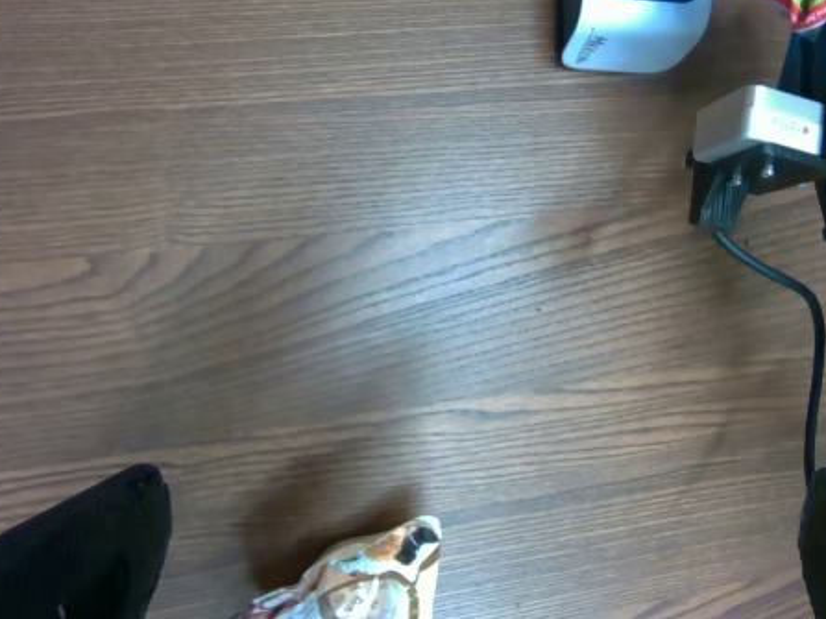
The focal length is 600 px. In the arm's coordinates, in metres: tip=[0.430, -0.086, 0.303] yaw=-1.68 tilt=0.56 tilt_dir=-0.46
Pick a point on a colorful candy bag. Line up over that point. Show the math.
Colorful candy bag: pixel (370, 581)
Spot straight below the gripper: (377, 368)
Offset right in the image ≈ -0.005 m
Offset up in the image ≈ -0.118 m
Image right, in the arm's axes = (cos(yaw), sin(yaw)) = (cos(-1.68), sin(-1.68)) = (-0.109, -0.994)
Image up, in the arm's axes = (-sin(yaw), cos(yaw)) = (0.994, -0.109)
Move = offset right · image right + offset up · image up = -0.005 · (-0.109, -0.994) + (-0.118) · (0.994, -0.109) = (-0.117, 0.018) m
Goal = tip + move = (0.430, -0.086) + (-0.117, 0.018) = (0.313, -0.068) m
Distance to move = √((-0.117)² + 0.018²) = 0.118 m
Lined up before moving (within 0.02 m)? 0.118 ≥ 0.02, so no
